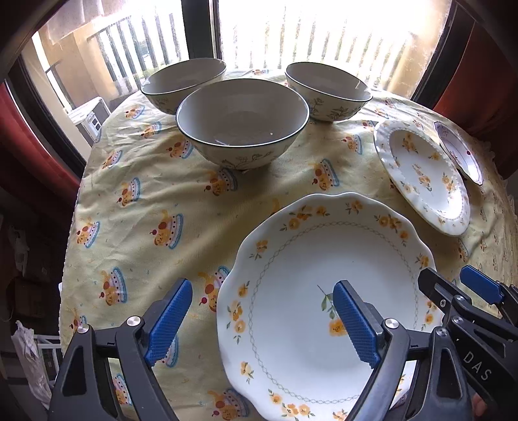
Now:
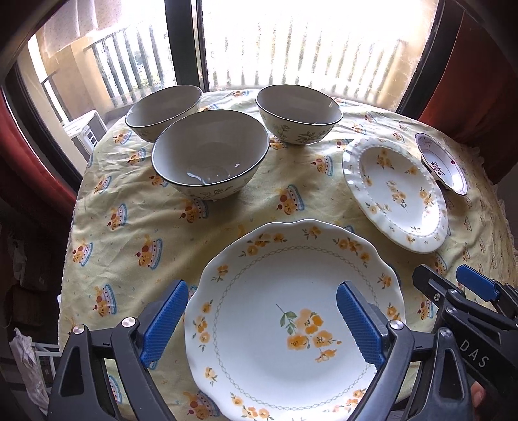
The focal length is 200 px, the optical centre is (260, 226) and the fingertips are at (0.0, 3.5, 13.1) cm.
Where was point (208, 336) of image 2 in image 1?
[243, 324]
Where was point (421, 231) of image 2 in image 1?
[447, 214]
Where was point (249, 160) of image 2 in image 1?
[284, 129]
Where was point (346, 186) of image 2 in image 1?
[378, 165]
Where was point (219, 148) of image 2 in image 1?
[250, 117]
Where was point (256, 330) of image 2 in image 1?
[296, 316]
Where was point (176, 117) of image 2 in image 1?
[200, 84]
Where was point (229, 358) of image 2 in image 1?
[266, 349]
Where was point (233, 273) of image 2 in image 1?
[273, 250]
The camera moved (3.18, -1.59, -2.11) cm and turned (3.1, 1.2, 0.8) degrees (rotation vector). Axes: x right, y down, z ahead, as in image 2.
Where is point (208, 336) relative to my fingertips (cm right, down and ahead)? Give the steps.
Match in image 1: (243, 324)
Lens distortion: too large to triangulate
Depth by eye ≈ 15.2 cm
Right of the camera ≈ -4.6 cm
Down from the camera ≈ 9.6 cm
From the fingertips = (right, down, depth) - fingertips = (-4.6, 9.6, 15.2) - (0.0, 3.5, 13.1) = (-4.6, 6.1, 2.1) cm
Between the fingers? no
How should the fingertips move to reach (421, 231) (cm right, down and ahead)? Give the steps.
Match in image 1: (447, 214)
Lens distortion: too large to triangulate
Depth by eye ≈ 21.4 cm
Right of the camera ≈ 22.5 cm
Down from the camera ≈ 0.6 cm
From the fingertips = (right, down, depth) - fingertips = (22.5, 0.6, 21.4) - (0.0, 3.5, 13.1) = (22.5, -2.9, 8.3) cm
Between the fingers? no
